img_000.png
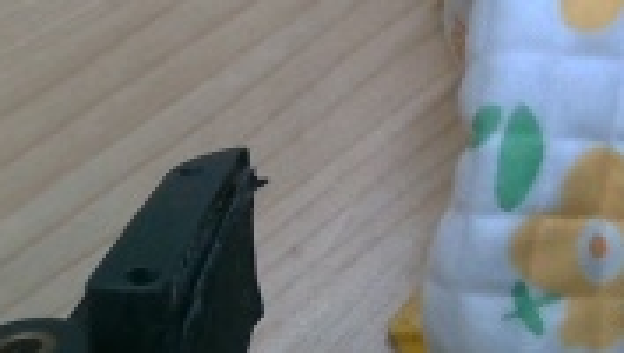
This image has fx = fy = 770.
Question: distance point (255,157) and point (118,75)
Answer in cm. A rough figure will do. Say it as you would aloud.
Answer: four centimetres

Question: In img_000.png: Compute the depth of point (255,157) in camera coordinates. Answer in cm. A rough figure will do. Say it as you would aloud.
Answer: seventeen centimetres

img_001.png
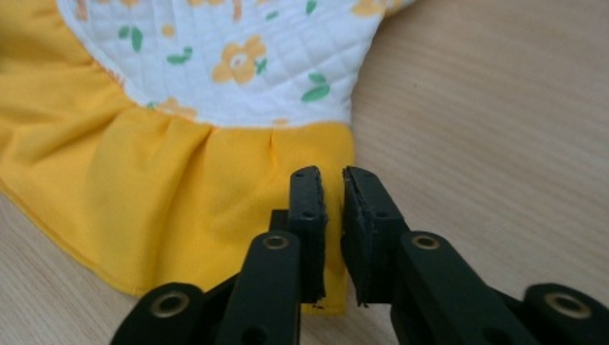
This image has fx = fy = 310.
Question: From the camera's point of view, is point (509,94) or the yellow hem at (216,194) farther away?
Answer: point (509,94)

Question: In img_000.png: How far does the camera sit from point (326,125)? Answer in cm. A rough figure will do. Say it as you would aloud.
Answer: seventeen centimetres

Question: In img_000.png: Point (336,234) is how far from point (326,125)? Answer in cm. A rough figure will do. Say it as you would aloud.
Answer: three centimetres

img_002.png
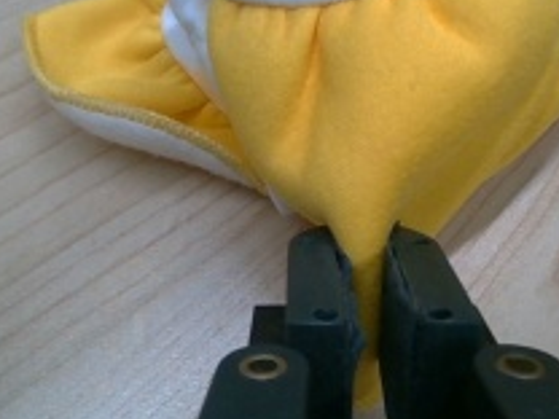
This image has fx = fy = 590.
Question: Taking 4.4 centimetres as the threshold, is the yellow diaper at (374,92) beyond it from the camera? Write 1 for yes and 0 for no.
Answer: 1

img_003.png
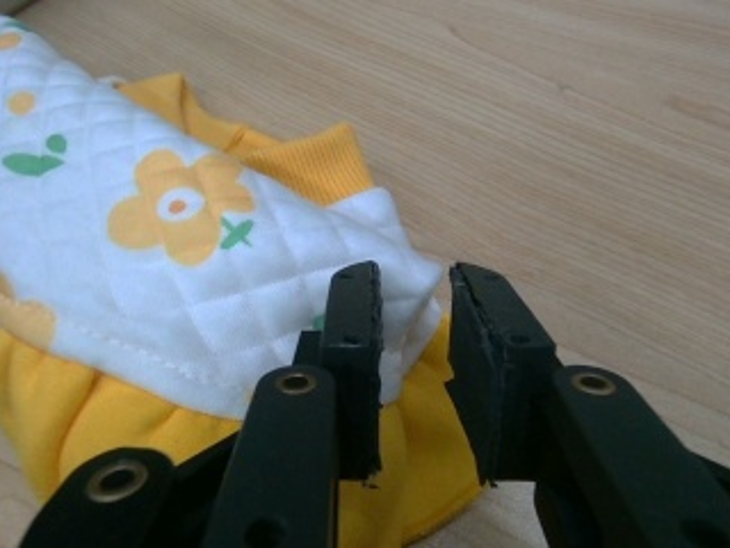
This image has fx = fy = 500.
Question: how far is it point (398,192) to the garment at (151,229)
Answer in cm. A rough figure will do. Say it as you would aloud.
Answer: nine centimetres

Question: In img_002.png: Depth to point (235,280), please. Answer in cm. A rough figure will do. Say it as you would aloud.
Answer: thirteen centimetres

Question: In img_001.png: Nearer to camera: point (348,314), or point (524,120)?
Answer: point (348,314)

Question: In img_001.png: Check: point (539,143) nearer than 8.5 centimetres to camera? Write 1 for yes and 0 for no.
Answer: 0

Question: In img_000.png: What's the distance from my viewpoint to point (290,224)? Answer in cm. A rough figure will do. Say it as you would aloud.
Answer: sixteen centimetres

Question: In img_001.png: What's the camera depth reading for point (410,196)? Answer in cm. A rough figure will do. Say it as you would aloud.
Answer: thirteen centimetres

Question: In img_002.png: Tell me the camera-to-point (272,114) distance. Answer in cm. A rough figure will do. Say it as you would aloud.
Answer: nine centimetres

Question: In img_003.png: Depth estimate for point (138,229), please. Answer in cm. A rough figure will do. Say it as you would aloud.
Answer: ten centimetres

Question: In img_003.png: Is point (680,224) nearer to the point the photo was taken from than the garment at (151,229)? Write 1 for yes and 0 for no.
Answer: 0

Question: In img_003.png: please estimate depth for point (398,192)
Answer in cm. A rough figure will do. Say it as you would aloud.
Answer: seventeen centimetres

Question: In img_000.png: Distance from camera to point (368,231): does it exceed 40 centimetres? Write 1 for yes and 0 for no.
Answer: 0

